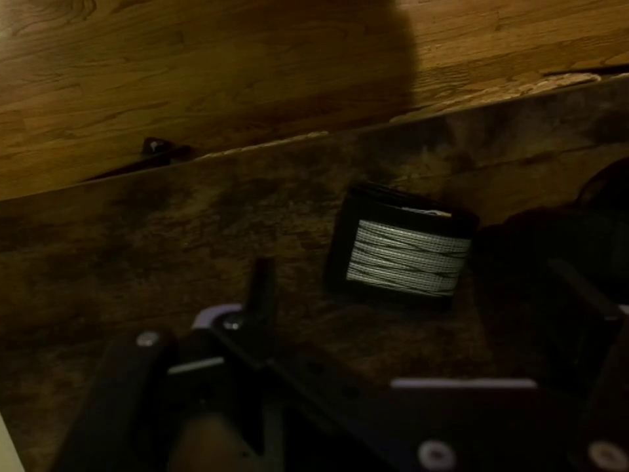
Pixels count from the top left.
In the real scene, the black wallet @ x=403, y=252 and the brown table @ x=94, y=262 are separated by 274mm, point to point.
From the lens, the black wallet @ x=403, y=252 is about 403mm away.
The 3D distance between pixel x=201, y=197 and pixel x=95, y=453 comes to 350mm.
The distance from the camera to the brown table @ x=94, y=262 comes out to 432mm.
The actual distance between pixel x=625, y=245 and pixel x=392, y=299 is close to 180mm.
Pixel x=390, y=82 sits 1218mm from the camera.
